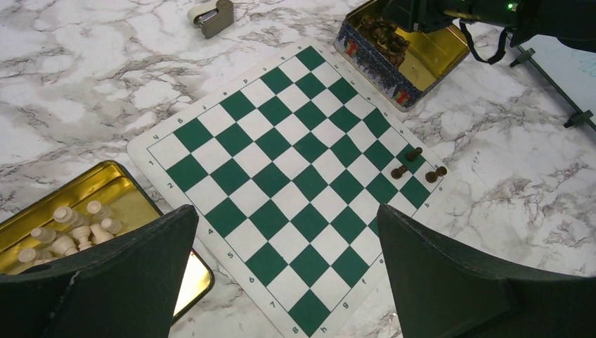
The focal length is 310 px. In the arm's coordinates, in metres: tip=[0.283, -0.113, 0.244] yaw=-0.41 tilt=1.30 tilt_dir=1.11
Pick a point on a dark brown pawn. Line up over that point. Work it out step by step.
Dark brown pawn: at (412, 155)
Going straight down, the gripper lands at: (252, 267)
Offset right in the picture ≈ 0.220 m
Offset up in the picture ≈ 0.160 m
Picture right, in the arm's axes = (cos(yaw), sin(yaw)) = (cos(-0.41), sin(-0.41)) = (0.917, -0.399)
Picture up, in the arm's axes = (-sin(yaw), cos(yaw)) = (0.399, 0.917)
Move = offset right · picture right + offset up · picture up = 0.220 · (0.917, -0.399) + 0.160 · (0.399, 0.917) = (0.266, 0.059) m
Target = tip + move = (0.283, -0.113) + (0.266, 0.059) = (0.549, -0.054) m
Length of the move = √(0.266² + 0.059²) = 0.272 m
Lined up before the move (within 0.02 m)? 0.272 ≥ 0.02, so no
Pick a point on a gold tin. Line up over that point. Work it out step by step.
Gold tin: at (106, 184)
Going straight down, the gripper lands at: (252, 267)
Offset right in the picture ≈ -0.170 m
Offset up in the picture ≈ 0.083 m
Picture right, in the arm's axes = (cos(yaw), sin(yaw)) = (cos(-0.41), sin(-0.41)) = (0.917, -0.399)
Picture up, in the arm's axes = (-sin(yaw), cos(yaw)) = (0.399, 0.917)
Move = offset right · picture right + offset up · picture up = -0.170 · (0.917, -0.399) + 0.083 · (0.399, 0.917) = (-0.123, 0.144) m
Target = tip + move = (0.283, -0.113) + (-0.123, 0.144) = (0.160, 0.031) m
Length of the move = √((-0.123)² + 0.144²) = 0.189 m
Lined up before the move (within 0.02 m)? 0.189 ≥ 0.02, so no
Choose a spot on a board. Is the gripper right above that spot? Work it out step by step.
Board: at (280, 153)
Going straight down, the gripper lands at: (252, 267)
Offset right in the picture ≈ 0.027 m
Offset up in the picture ≈ 0.148 m
Picture right, in the arm's axes = (cos(yaw), sin(yaw)) = (cos(-0.41), sin(-0.41)) = (0.917, -0.399)
Picture up, in the arm's axes = (-sin(yaw), cos(yaw)) = (0.399, 0.917)
Move = offset right · picture right + offset up · picture up = 0.027 · (0.917, -0.399) + 0.148 · (0.399, 0.917) = (0.084, 0.125) m
Target = tip + move = (0.283, -0.113) + (0.084, 0.125) = (0.367, 0.012) m
Length of the move = √(0.084² + 0.125²) = 0.151 m
Lined up (within 0.02 m)? 0.151 ≥ 0.02, so no
